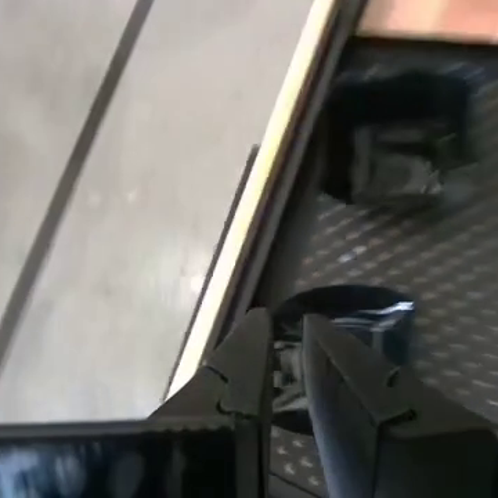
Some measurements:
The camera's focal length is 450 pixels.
From the fingertips, the distance to the mini plate near [357, 311] comes to 16.0 centimeters.
